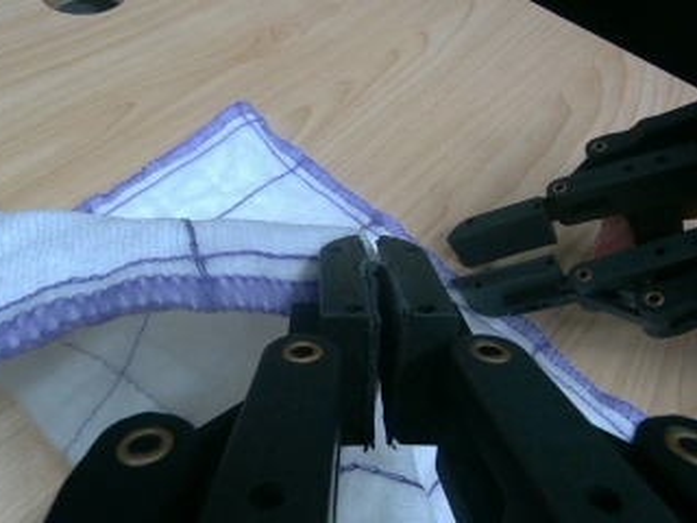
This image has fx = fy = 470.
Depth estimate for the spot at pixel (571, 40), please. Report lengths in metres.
0.340 m.

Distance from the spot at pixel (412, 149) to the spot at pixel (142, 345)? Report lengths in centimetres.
16.5 cm.

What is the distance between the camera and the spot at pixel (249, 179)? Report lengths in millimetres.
221 mm.

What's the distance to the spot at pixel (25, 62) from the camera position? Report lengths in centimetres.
24.4 cm.

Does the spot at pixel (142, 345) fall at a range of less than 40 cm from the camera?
Yes.

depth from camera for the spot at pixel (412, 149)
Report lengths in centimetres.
25.4 cm.

